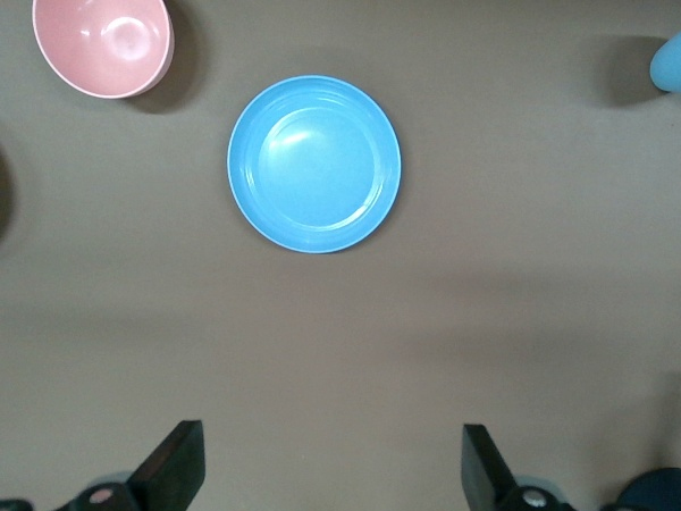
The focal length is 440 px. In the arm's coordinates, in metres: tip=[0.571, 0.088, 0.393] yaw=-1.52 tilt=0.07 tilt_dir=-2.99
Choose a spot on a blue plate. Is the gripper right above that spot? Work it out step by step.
Blue plate: at (313, 156)
Spot straight below the gripper: (351, 261)
Error right in the picture ≈ -0.042 m
Error up in the picture ≈ 0.129 m
Picture right, in the arm's axes = (cos(yaw), sin(yaw)) = (cos(-1.52), sin(-1.52)) = (0.051, -0.999)
Picture up, in the arm's axes = (-sin(yaw), cos(yaw)) = (0.999, 0.051)
Move = error right * picture right + error up * picture up = -0.042 * (0.051, -0.999) + 0.129 * (0.999, 0.051) = (0.127, 0.049) m
Goal = tip + move = (0.571, 0.088) + (0.127, 0.049) = (0.698, 0.137) m
Distance to move = sqrt(0.127^2 + 0.049^2) = 0.136 m
Lined up (within 0.02 m)? 0.136 >= 0.02, so no
